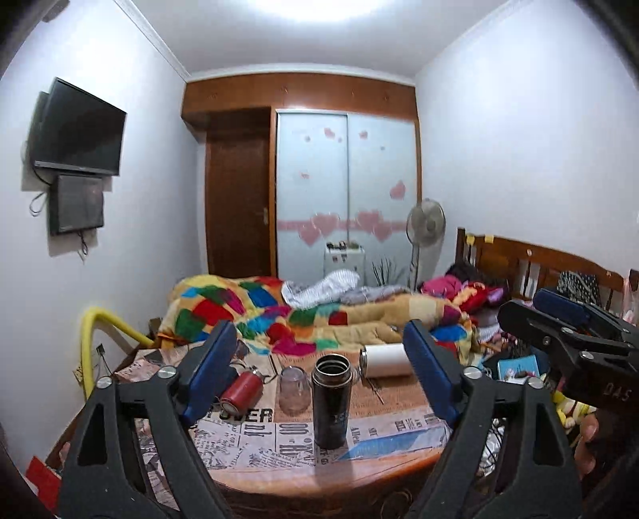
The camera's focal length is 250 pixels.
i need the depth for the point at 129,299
1342mm
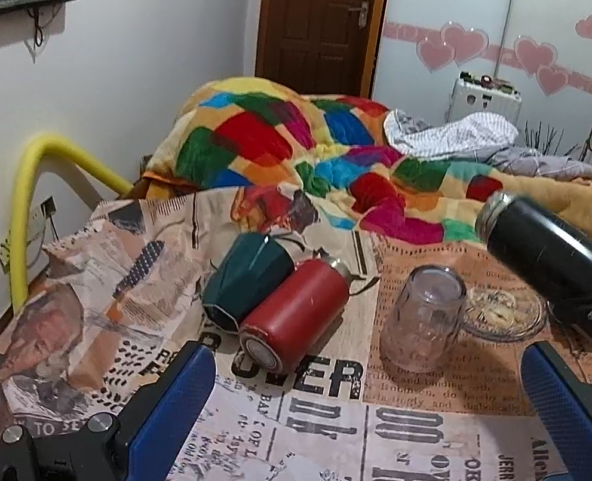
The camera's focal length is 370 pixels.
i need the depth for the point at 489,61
1727mm
